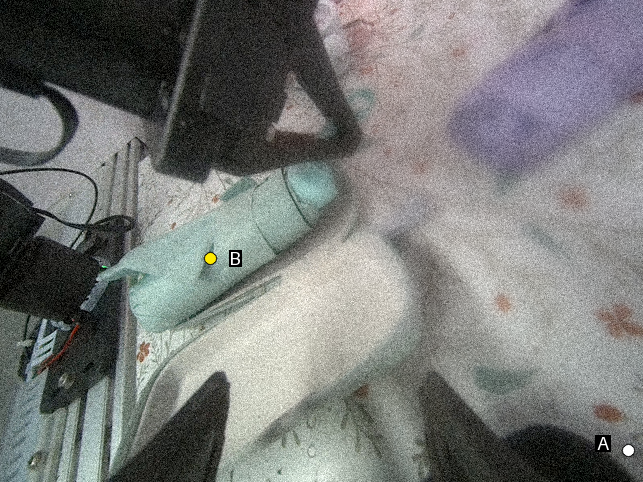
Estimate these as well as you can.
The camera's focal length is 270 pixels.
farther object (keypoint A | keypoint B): keypoint B
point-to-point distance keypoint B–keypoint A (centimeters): 21
